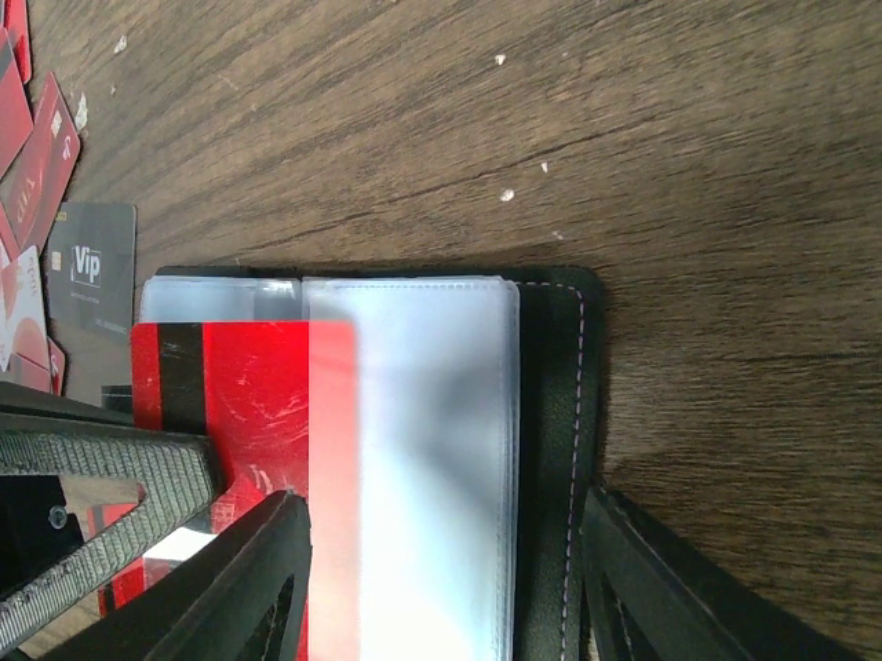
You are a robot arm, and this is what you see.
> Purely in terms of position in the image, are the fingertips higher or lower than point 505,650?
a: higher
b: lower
a
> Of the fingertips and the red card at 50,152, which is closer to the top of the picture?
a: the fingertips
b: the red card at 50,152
b
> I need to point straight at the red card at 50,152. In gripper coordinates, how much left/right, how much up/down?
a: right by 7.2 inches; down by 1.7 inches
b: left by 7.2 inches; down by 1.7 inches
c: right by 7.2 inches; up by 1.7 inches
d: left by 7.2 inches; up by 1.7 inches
d
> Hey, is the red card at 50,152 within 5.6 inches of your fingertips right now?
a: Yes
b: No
b
